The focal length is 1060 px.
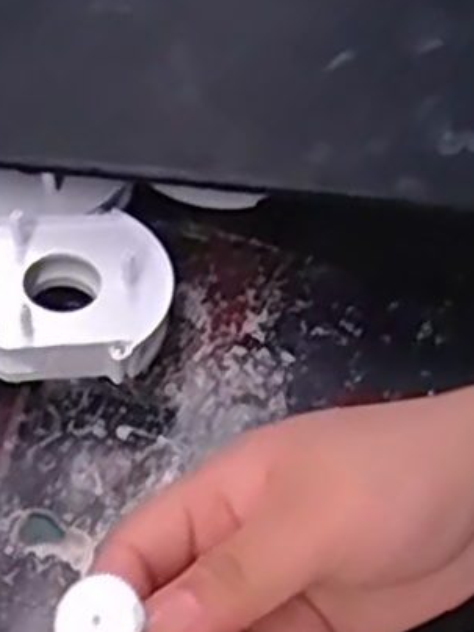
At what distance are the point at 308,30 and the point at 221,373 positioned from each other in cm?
13.6

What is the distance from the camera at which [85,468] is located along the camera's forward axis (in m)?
0.351

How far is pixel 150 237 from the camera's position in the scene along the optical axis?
0.370 m

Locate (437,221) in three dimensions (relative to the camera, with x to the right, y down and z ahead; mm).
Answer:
(67, -31, 362)

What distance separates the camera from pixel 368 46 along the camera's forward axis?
0.406 meters

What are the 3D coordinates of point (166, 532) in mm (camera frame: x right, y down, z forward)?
(-18, 54, 260)

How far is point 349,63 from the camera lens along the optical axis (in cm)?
40.1

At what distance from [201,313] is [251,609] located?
0.164 m

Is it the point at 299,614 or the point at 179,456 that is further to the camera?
the point at 179,456

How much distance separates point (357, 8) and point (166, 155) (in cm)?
10.8

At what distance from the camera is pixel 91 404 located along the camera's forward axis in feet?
1.200

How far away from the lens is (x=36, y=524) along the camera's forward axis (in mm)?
339

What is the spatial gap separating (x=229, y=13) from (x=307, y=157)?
0.080 m

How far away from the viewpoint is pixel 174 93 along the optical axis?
1.246 ft

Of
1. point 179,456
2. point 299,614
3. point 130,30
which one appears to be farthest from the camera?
point 130,30

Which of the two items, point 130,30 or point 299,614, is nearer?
point 299,614

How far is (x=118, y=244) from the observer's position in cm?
37.0

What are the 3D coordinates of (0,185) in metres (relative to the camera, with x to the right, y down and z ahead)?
(-0.084, -0.046, 0.381)

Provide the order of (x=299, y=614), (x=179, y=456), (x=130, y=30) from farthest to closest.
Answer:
(x=130, y=30) > (x=179, y=456) > (x=299, y=614)

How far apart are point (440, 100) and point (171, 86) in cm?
9.5

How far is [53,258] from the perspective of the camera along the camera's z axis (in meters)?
0.370

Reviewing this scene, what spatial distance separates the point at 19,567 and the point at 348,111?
19.4cm
